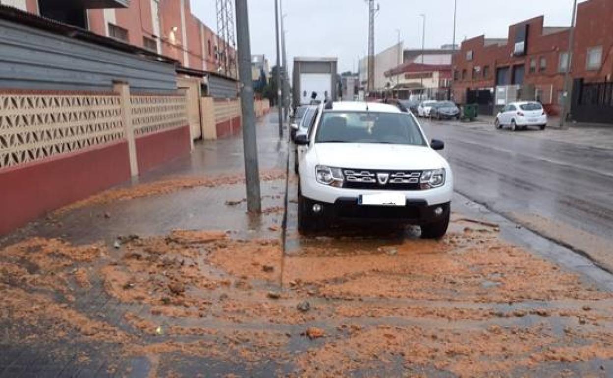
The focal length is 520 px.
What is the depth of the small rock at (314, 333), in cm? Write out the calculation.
Edge pixels: (304, 333), (324, 333)
Physical size ≈ 15.2 cm
Size in the image = 324 − 304 = 20 px
Depth = focal length × physical size / size in the image = 520 × 15.2 / 20 = 395.2 cm
